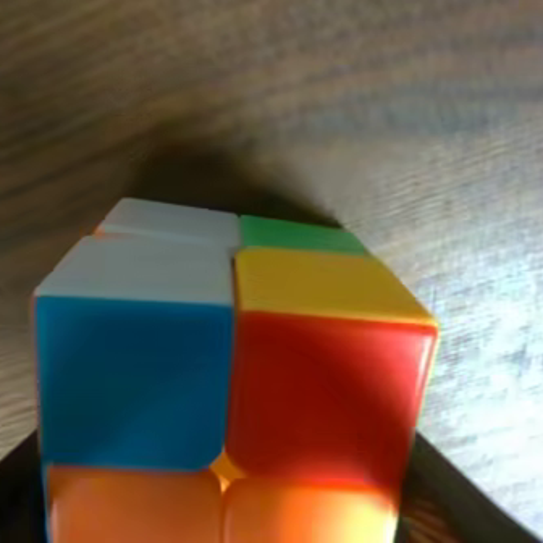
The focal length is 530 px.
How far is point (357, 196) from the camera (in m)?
0.11
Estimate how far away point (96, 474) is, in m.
0.07
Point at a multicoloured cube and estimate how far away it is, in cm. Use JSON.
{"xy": [235, 340], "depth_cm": 6.6}
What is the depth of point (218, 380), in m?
0.07
